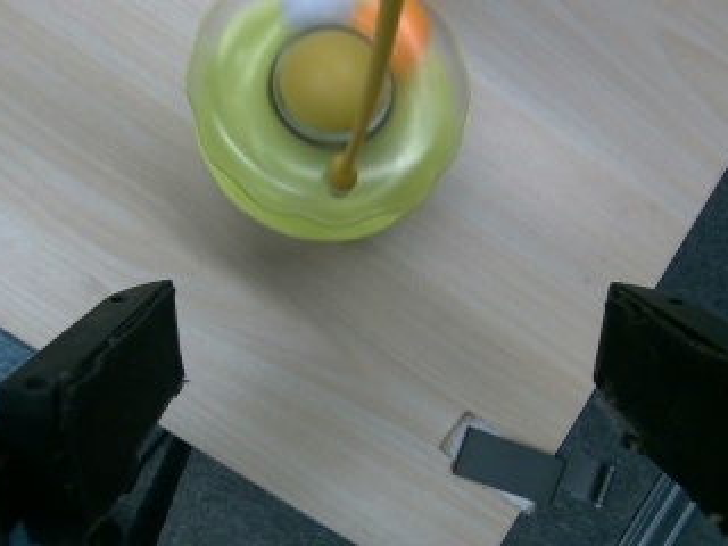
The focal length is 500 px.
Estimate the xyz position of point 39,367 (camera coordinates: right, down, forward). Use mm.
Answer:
(-42, 12, 63)

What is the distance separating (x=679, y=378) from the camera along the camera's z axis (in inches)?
2.96

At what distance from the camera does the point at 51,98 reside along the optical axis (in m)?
0.19

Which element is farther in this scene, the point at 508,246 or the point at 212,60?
the point at 508,246

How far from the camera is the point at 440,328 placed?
204mm

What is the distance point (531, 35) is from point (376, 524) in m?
0.21

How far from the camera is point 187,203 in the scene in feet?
0.63

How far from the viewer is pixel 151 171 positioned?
0.627ft

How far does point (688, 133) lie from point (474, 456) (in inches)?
6.53

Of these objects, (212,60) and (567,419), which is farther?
(567,419)

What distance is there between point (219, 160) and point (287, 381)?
9.5 centimetres

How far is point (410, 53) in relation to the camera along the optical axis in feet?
0.47

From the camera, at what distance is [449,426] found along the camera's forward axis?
20.5 cm

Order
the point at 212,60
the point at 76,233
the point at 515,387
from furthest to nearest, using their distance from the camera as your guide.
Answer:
the point at 515,387
the point at 76,233
the point at 212,60

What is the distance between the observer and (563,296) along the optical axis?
0.691 ft

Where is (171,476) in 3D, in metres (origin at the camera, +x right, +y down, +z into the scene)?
(-0.262, 0.278, 0.662)

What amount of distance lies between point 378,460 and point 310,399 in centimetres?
3.8

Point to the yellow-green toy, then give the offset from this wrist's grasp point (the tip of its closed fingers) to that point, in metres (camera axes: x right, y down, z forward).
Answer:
[324, 126], offset (-0.016, -0.048, 0.027)
